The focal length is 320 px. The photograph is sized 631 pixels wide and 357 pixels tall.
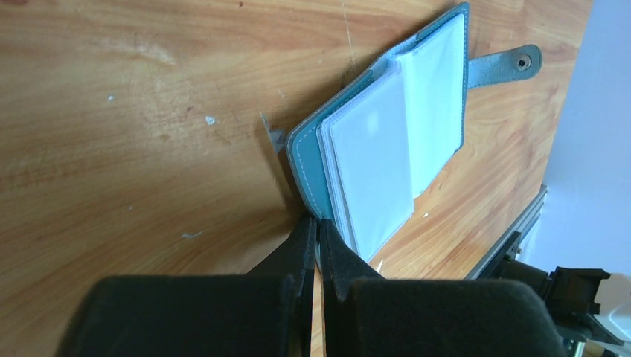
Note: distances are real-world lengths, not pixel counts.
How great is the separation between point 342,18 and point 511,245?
0.520 metres

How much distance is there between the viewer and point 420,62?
0.170m

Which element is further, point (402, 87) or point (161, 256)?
point (402, 87)

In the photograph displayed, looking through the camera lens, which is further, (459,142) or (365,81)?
(459,142)

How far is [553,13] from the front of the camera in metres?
0.352

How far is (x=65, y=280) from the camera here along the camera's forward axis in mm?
87

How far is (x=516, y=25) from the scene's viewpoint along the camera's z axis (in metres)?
0.280

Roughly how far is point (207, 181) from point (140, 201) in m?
0.022

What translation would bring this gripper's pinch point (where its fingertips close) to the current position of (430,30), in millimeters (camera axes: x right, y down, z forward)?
(60, -101, 24)

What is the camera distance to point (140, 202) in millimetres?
96

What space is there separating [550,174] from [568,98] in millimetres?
154

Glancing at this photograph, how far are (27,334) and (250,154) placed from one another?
81 millimetres

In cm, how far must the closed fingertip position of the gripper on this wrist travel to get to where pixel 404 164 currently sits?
6.4

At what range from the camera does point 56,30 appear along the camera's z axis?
0.072m

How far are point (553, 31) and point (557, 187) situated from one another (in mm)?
407

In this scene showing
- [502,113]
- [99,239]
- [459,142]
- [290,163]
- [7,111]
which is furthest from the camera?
[502,113]

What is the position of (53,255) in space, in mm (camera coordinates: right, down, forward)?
(-71, 20, 84)

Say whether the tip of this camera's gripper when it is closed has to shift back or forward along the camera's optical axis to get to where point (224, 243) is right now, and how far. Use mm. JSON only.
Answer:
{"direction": "back", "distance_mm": 27}

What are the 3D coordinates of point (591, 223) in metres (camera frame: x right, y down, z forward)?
(0.542, 0.084, 0.636)

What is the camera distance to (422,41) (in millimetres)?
171

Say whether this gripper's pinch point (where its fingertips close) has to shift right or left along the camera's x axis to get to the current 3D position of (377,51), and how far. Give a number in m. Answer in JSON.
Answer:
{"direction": "right", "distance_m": 0.028}

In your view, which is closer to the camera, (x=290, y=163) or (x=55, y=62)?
(x=55, y=62)

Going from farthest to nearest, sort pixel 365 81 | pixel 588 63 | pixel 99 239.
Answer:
1. pixel 588 63
2. pixel 365 81
3. pixel 99 239

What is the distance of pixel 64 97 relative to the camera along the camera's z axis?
0.251 feet

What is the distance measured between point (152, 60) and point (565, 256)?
0.855 meters

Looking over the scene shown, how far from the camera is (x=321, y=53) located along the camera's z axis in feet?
0.426

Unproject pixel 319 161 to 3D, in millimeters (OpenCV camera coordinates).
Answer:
(-1, -8, 131)
